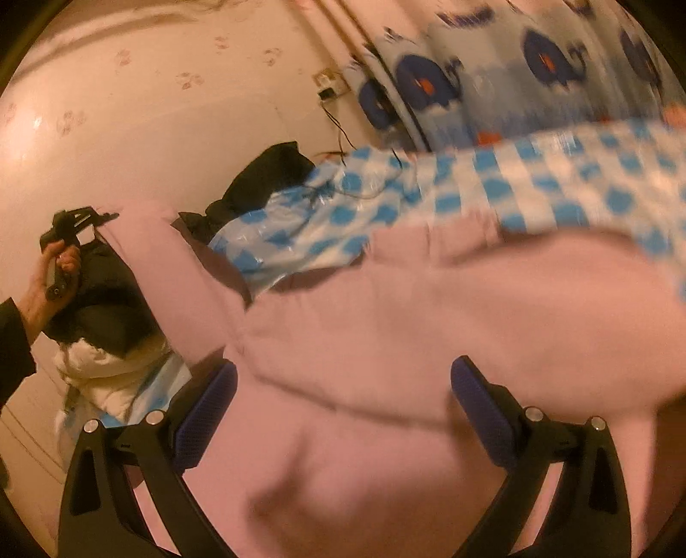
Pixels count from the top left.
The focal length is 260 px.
<question>the spot at pixel (258, 314) further from lens than the spot at pixel (274, 235)
True or false?</question>
<answer>false</answer>
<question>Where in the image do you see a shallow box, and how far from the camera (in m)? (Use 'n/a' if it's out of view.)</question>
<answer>n/a</answer>
<question>Depth to the spot at pixel (296, 77), please. Answer in m. Tell me briefly.</question>
<answer>Close to 0.889m.</answer>
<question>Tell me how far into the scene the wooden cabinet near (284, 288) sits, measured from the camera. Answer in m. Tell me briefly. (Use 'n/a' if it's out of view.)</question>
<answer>n/a</answer>
<question>Find a black cloth. Give the pixel, then the depth in m. (Use 'n/a' if it's out of view.)</question>
<answer>(266, 176), 0.617m</answer>
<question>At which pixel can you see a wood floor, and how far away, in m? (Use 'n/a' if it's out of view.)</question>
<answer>n/a</answer>
<question>Where in the image do you see the blue-and-white checked sheet, and how far from the camera (in m)? (Use 'n/a' if it's out of view.)</question>
<answer>(535, 180), 0.385m</answer>
